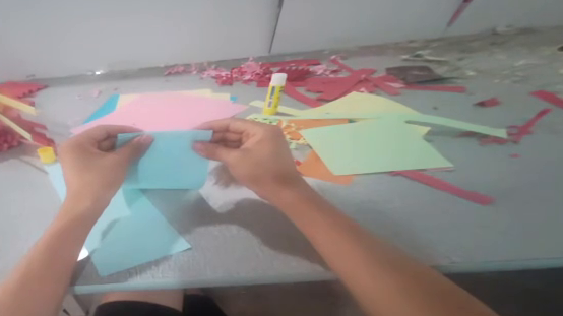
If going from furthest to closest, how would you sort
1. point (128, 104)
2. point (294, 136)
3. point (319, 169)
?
point (128, 104) > point (294, 136) > point (319, 169)

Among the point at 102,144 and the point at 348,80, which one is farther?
the point at 348,80

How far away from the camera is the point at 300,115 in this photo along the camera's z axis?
69.7cm

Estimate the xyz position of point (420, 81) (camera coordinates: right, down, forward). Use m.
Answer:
(0.260, -0.205, 0.933)

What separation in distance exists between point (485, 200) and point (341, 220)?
0.815 ft

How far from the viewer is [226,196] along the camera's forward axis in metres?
0.438

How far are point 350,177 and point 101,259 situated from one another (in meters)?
0.360

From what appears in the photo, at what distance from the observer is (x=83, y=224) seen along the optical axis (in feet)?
0.835

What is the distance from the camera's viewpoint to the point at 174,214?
0.383 meters

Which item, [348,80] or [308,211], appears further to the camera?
[348,80]

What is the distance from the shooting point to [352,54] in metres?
1.128

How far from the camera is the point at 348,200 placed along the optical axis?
0.468 metres

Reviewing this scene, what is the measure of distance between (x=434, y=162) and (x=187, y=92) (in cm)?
50.1

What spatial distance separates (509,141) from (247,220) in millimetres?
455

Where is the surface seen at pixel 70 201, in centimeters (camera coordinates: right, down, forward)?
(-18.0, 4.8, 25.1)

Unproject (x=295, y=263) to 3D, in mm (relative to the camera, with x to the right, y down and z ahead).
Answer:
(17, 142, 355)

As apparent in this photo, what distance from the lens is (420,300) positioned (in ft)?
1.024

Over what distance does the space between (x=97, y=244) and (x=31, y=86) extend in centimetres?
75.6

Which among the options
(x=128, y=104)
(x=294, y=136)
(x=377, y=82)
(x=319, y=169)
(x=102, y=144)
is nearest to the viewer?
(x=102, y=144)

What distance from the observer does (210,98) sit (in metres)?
0.767

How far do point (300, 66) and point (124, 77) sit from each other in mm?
453

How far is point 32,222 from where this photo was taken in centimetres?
31.8
